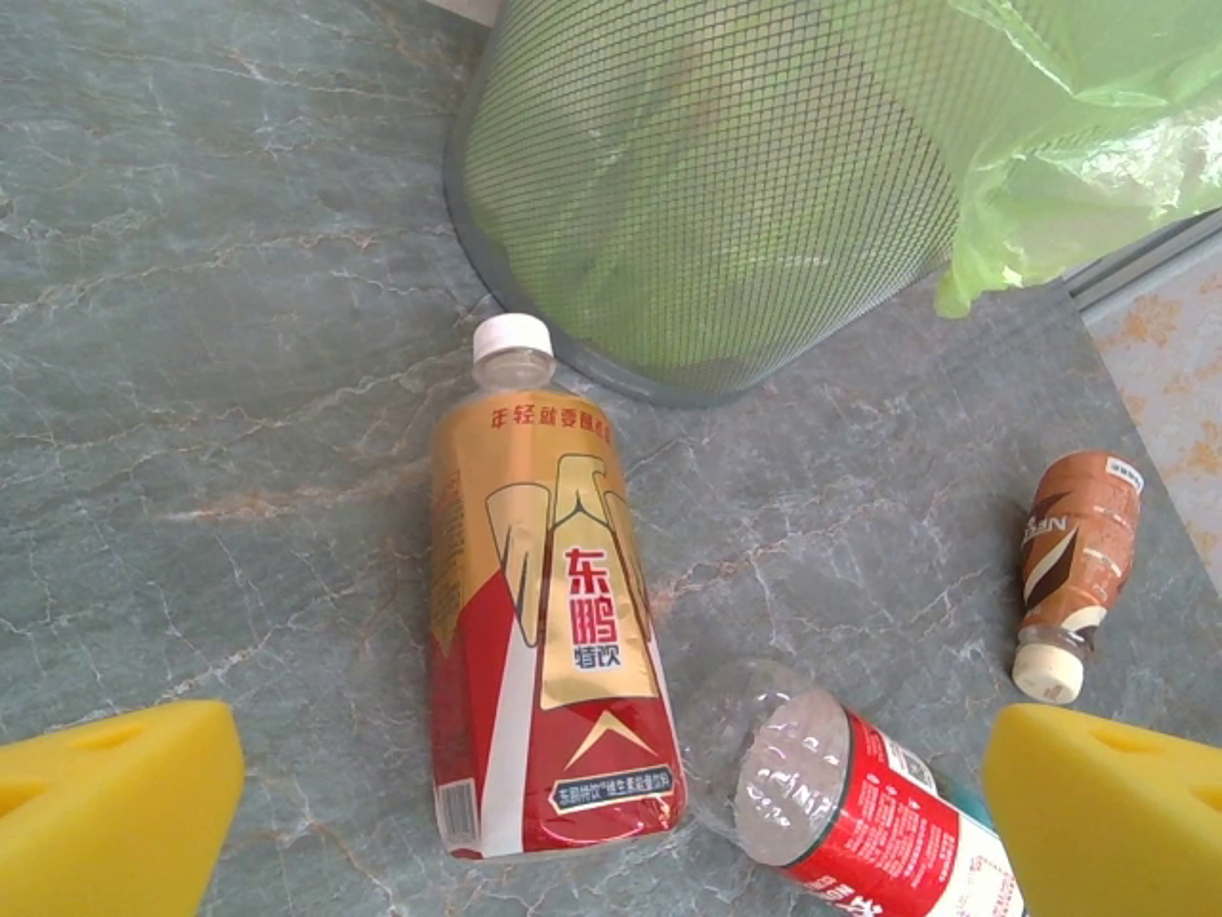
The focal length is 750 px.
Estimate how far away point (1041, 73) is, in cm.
19.1
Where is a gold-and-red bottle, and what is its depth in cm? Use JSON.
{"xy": [554, 726], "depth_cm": 20.4}
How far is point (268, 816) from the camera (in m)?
0.215
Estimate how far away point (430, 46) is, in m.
0.400
